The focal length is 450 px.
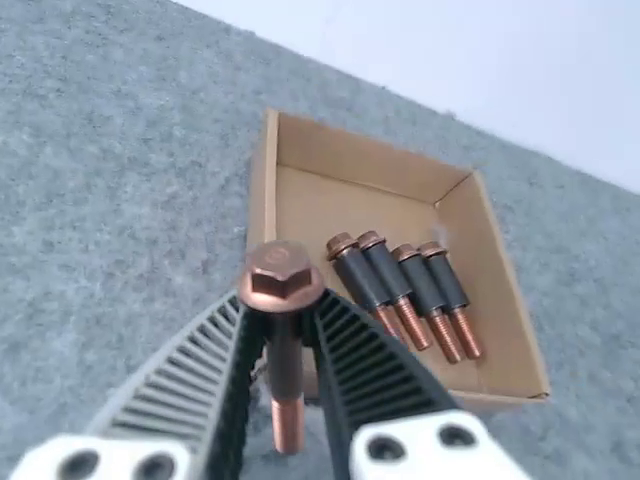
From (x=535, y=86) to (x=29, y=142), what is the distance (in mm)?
408

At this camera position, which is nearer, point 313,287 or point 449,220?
point 313,287

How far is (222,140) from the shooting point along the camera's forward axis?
0.981 feet

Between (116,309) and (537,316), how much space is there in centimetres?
28.2

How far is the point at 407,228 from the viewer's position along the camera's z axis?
12.62 inches

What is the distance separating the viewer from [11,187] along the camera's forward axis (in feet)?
0.720

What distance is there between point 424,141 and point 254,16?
0.180 m

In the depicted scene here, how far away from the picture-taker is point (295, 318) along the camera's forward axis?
11.1 cm

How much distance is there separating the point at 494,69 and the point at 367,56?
0.380 feet

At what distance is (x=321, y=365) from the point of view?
0.101m

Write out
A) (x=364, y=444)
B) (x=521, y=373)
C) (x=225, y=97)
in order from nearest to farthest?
1. (x=364, y=444)
2. (x=521, y=373)
3. (x=225, y=97)

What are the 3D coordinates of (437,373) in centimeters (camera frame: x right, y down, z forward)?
(6.8, 7.6, 26.0)

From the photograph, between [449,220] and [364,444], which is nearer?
[364,444]

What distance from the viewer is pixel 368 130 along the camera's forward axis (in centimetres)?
37.7

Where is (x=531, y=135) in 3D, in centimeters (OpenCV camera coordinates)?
(21.7, -10.9, 46.5)

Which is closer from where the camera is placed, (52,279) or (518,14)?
(52,279)

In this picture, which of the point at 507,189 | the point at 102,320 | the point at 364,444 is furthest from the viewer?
the point at 507,189

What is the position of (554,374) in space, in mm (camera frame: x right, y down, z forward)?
(157, 89, 303)

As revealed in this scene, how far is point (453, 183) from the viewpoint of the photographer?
1.081ft

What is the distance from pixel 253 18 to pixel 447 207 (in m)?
0.225

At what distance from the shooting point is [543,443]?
0.869 feet

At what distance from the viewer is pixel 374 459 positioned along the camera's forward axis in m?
0.074

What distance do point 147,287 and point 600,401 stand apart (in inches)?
11.83
